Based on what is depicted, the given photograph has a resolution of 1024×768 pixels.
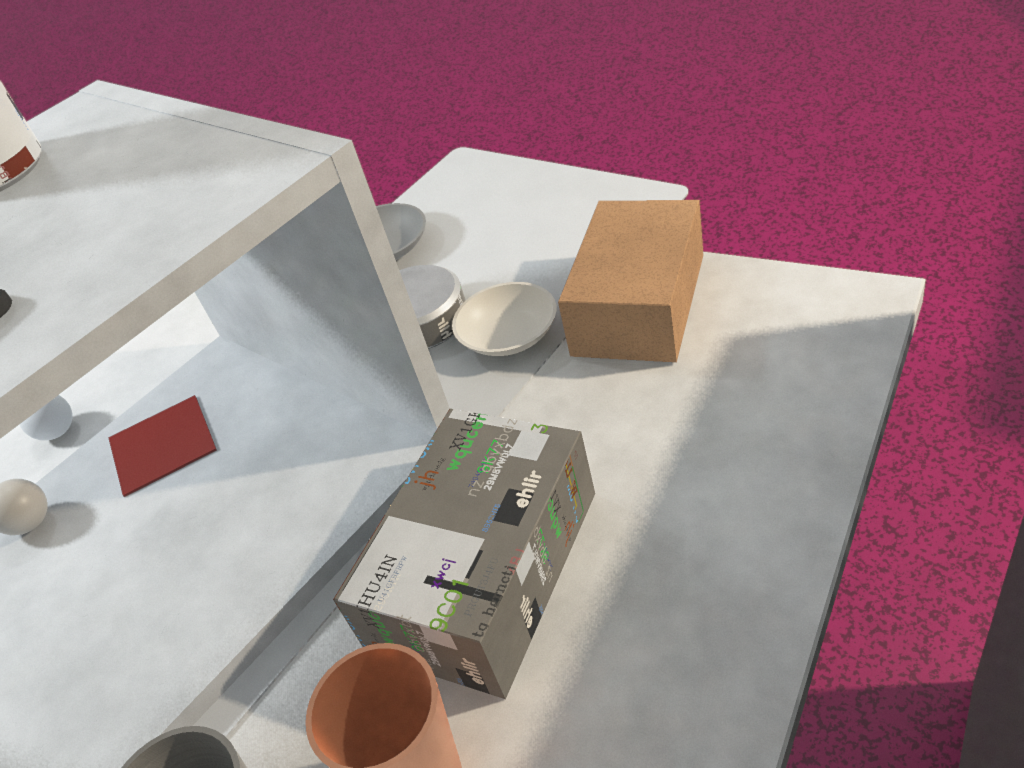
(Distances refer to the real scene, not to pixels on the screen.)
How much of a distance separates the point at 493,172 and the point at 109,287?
57.5 centimetres

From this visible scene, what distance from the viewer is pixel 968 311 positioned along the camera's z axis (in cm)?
151.2

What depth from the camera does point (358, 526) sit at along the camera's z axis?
0.624 metres

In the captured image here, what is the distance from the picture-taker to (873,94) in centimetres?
206.2

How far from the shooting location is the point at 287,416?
2.373 ft

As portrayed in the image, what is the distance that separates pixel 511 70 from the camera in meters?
2.552

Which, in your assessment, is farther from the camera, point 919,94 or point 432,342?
point 919,94

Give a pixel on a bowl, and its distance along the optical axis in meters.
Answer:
[504,318], 0.776 meters

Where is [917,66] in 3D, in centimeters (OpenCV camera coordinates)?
(95.7, -74.9, 211.0)

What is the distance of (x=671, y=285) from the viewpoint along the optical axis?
0.674m

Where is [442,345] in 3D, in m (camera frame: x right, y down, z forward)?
(-0.060, -0.033, 0.773)

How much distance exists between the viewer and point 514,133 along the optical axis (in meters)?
2.284

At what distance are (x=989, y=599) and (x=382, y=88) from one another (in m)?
2.137

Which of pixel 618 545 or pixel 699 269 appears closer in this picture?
pixel 618 545

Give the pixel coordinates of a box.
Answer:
(633, 280)

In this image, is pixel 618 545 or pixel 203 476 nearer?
pixel 618 545

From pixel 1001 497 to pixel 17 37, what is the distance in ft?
13.419

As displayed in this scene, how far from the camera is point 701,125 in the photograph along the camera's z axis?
2.122 meters

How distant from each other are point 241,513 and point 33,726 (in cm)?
18.4
